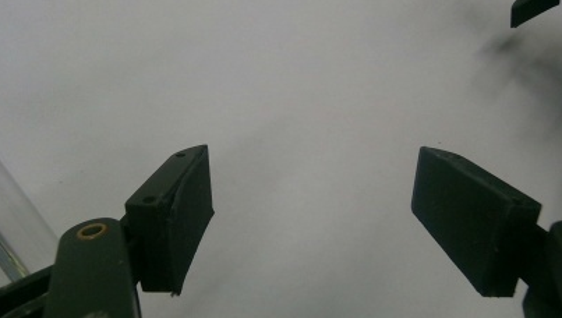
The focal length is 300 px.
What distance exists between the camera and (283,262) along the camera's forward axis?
0.532 feet

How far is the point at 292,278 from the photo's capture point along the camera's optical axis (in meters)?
0.16

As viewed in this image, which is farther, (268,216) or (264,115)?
(264,115)

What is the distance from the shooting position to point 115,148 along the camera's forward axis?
16.2 cm

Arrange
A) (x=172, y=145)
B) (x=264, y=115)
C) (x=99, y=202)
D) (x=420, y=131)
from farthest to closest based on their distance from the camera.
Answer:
(x=420, y=131)
(x=264, y=115)
(x=172, y=145)
(x=99, y=202)

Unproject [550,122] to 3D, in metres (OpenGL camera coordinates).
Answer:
(0.252, 0.035, -0.280)

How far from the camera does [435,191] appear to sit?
93 mm

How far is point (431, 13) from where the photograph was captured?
0.30 metres

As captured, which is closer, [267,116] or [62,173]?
[62,173]

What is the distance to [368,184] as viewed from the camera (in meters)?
0.20

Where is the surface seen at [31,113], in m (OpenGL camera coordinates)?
(-0.131, 0.024, -0.158)

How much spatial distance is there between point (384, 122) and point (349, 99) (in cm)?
3.0

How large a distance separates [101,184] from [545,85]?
396mm

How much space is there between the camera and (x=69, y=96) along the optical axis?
0.17 m

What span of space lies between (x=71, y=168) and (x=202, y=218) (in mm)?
102

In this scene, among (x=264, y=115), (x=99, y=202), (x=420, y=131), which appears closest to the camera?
(x=99, y=202)

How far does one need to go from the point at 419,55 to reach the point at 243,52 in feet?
0.52

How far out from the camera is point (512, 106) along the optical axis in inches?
10.77

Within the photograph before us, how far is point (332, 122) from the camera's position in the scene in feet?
0.68

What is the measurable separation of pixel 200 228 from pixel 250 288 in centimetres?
7.8

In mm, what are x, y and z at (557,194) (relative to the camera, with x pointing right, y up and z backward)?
(225, -29, -243)

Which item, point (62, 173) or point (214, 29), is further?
point (214, 29)

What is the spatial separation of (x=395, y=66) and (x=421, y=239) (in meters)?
0.14
